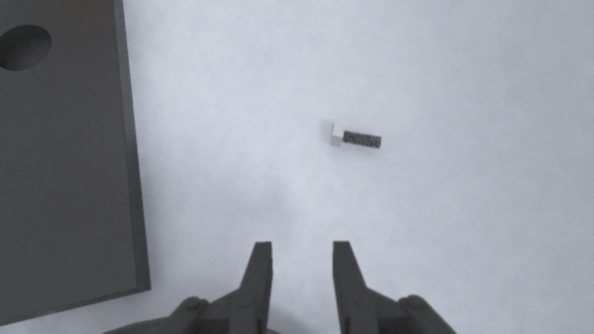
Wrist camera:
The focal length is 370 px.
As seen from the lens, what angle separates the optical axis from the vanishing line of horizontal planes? 69°
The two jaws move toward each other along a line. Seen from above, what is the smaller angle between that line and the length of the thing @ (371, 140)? 11°
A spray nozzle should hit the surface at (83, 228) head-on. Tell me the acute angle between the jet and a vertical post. 0°
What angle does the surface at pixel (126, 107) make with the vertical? 1°
